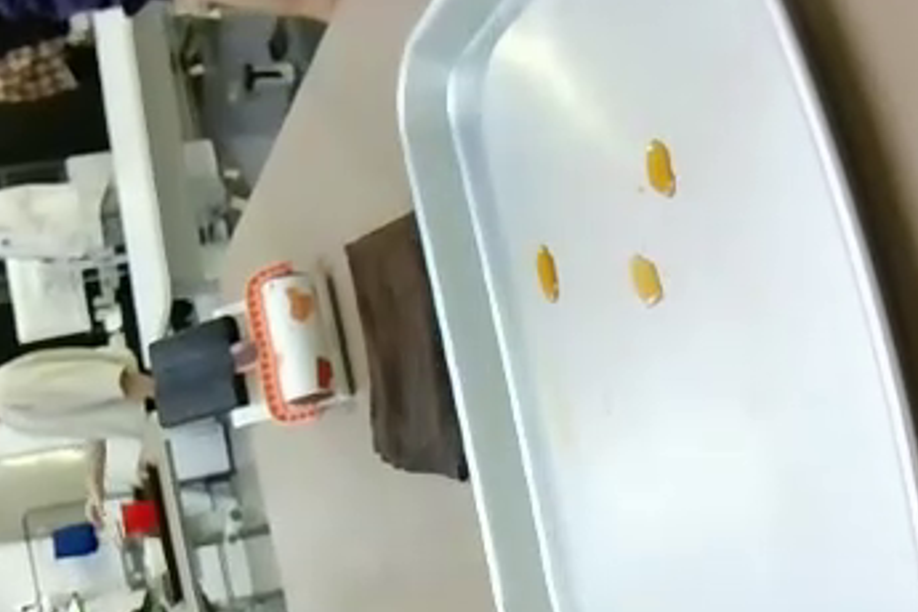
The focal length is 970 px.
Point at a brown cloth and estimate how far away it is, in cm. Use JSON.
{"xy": [419, 435], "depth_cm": 63.7}
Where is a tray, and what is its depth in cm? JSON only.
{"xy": [695, 456], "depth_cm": 37.7}
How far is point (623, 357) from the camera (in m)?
0.416
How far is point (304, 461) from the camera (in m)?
1.024
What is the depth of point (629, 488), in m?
0.429
